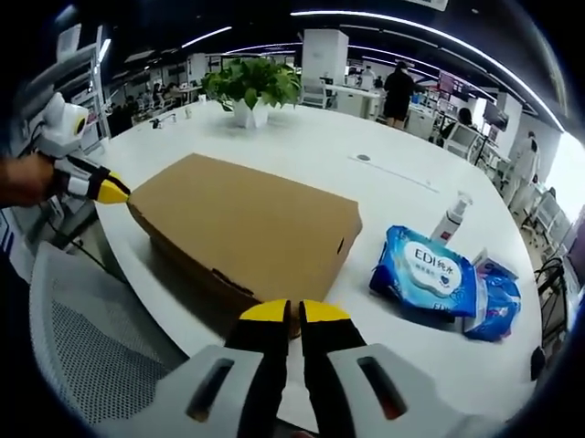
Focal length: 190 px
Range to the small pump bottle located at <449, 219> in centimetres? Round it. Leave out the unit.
22
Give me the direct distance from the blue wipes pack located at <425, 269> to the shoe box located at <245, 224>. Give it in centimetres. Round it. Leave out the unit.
24
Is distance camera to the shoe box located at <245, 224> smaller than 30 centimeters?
yes
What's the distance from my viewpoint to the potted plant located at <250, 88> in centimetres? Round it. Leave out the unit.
52
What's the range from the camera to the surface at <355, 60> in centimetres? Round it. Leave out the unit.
438
